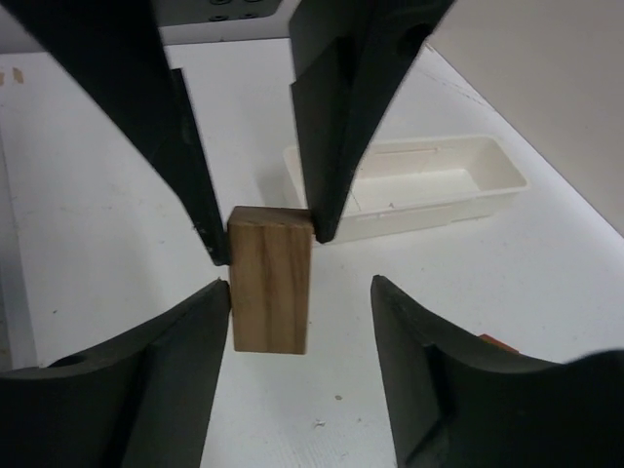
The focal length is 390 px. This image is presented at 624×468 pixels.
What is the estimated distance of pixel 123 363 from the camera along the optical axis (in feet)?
0.234

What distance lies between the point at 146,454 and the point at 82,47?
0.076m

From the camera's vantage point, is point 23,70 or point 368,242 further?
point 23,70

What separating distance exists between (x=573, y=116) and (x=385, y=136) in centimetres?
27.5

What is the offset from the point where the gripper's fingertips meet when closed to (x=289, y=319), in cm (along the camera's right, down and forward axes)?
(-0.5, 1.3, 0.2)

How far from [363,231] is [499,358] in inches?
13.60

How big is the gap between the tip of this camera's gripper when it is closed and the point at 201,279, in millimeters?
238

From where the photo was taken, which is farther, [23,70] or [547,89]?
[547,89]

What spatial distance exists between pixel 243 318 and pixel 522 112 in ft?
2.079

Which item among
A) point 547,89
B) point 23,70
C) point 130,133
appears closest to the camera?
point 130,133

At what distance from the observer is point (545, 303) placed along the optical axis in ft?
1.439

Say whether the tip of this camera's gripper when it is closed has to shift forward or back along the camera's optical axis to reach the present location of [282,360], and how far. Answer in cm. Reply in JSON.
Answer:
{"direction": "forward", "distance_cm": 18.8}

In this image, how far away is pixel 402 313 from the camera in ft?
0.339

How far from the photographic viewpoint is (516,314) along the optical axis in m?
0.421

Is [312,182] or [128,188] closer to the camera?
[312,182]

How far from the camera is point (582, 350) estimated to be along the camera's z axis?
0.413 meters

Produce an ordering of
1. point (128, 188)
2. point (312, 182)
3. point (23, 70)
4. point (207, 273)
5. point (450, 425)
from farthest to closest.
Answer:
point (23, 70) > point (128, 188) > point (207, 273) > point (312, 182) > point (450, 425)

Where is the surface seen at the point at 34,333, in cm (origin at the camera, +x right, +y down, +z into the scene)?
(-22.4, 7.8, 30.5)

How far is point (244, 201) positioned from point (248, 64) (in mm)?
262

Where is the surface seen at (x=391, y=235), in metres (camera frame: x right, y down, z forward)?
(0.090, -0.001, 0.446)

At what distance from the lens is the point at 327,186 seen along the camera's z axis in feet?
0.401

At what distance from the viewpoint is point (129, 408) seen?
68mm

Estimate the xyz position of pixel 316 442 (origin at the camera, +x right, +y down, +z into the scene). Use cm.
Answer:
(0.2, 16.4, 30.6)

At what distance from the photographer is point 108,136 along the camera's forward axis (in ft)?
1.432

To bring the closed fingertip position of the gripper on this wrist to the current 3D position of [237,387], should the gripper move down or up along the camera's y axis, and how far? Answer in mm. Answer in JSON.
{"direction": "down", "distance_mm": 105}

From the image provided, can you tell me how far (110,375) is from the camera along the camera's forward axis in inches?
2.47

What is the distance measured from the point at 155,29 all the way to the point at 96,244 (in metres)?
0.346
